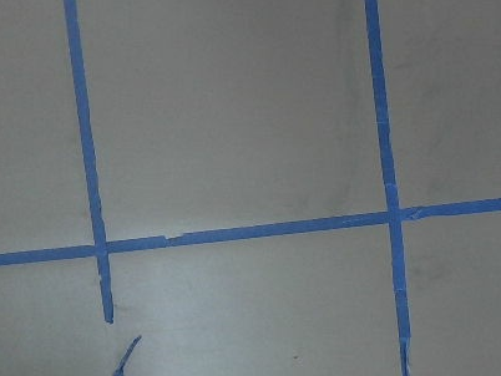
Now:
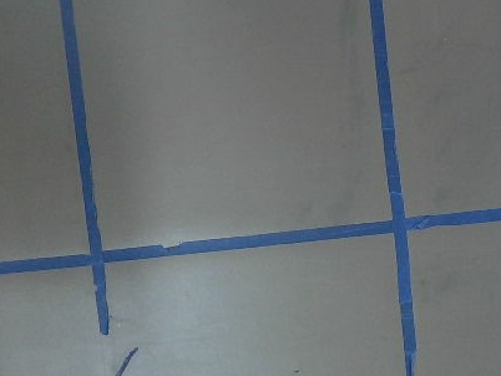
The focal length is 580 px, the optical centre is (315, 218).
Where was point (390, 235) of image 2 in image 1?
[385, 226]
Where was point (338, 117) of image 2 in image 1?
[334, 111]
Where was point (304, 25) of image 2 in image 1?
[301, 22]
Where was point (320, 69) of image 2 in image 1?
[317, 64]
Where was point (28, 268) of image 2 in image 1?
[34, 258]
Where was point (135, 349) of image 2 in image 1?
[139, 336]
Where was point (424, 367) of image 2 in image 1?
[418, 353]
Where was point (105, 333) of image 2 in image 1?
[110, 321]
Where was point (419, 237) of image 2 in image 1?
[412, 227]
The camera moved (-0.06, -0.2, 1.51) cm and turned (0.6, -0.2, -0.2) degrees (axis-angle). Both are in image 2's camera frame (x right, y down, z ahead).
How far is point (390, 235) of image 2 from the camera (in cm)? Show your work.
Same point in image 1: (385, 226)
Lens distortion: small
Without the rotation = (385, 226) rotated by (-0.6, 0.2, 0.2) degrees = (387, 232)
Shift in x = 387 - 390 = -3 px, too small to triangulate
Depth ≈ 46.3 cm
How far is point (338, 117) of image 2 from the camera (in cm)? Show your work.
Same point in image 1: (334, 111)
Lens distortion: small
Without the rotation = (334, 111) rotated by (-0.6, 0.2, 0.2) degrees = (336, 117)
Shift in x = 336 - 338 = -2 px, too small to triangulate
Depth ≈ 45.8 cm
